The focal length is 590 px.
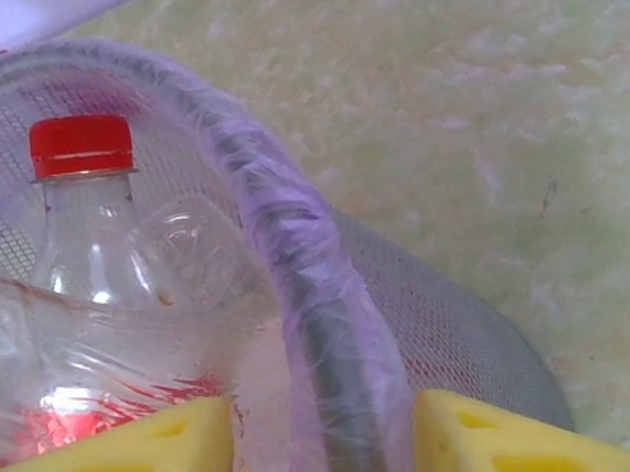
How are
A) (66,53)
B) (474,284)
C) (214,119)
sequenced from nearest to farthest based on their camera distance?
(214,119) → (66,53) → (474,284)

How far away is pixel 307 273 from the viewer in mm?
96

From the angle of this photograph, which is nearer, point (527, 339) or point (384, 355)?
point (384, 355)

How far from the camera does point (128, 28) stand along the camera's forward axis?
63.5 centimetres

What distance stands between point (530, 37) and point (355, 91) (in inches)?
5.15

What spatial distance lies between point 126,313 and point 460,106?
28.2 cm

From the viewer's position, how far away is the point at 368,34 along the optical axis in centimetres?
45.2

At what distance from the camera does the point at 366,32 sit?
0.453 m

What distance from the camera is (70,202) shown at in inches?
7.42

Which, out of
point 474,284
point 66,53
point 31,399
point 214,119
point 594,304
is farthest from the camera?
point 474,284

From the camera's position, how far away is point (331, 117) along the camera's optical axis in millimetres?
454

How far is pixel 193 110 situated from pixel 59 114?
0.087m

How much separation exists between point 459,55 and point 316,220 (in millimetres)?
341

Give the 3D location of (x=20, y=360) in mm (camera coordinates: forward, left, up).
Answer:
(181, 89, -38)

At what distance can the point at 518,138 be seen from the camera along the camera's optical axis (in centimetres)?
37.0

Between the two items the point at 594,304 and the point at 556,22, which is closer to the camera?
the point at 594,304

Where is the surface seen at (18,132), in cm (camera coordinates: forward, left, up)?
(19.9, 10.1, 3.5)

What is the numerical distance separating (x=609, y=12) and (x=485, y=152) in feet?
0.371

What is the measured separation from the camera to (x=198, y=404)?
0.087m

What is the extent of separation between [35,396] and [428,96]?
31.9cm

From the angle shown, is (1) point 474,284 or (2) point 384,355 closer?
(2) point 384,355

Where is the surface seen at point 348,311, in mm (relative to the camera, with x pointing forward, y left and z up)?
(95, -5, -12)

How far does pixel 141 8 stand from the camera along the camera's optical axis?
62.8cm
